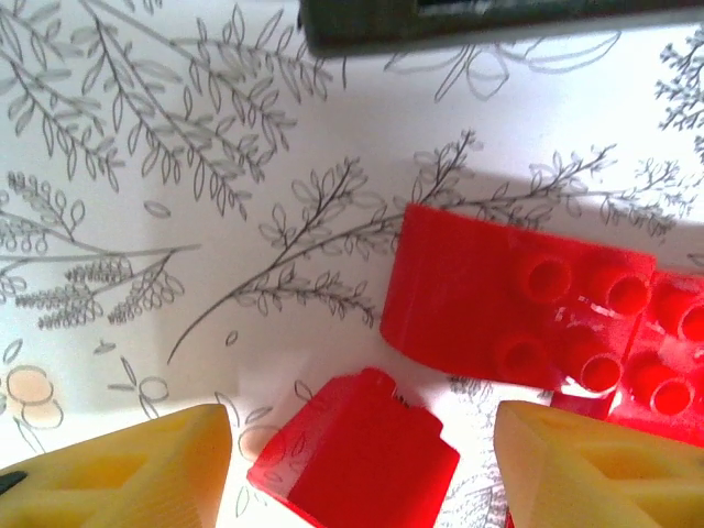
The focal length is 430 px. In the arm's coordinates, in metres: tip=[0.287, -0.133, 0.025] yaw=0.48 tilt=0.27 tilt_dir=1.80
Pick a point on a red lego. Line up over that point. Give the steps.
Red lego: pixel (360, 459)
Spot straight below the gripper: (362, 411)
Offset right in the picture ≈ -0.001 m
Offset up in the picture ≈ -0.008 m
Picture right, in the arm's axes = (cos(yaw), sin(yaw)) = (cos(0.48), sin(0.48)) = (0.887, 0.462)
Picture up, in the arm's axes = (-sin(yaw), cos(yaw)) = (-0.462, 0.887)
Move = offset right · picture right + offset up · picture up = -0.001 · (0.887, 0.462) + (-0.008) · (-0.462, 0.887) = (0.003, -0.008) m
Goal = tip + move = (0.287, -0.133) + (0.003, -0.008) = (0.290, -0.141) m
Length of the move = √(0.003² + (-0.008)²) = 0.009 m
Lined up already (within 0.02 m)? 0.009 < 0.02, so yes
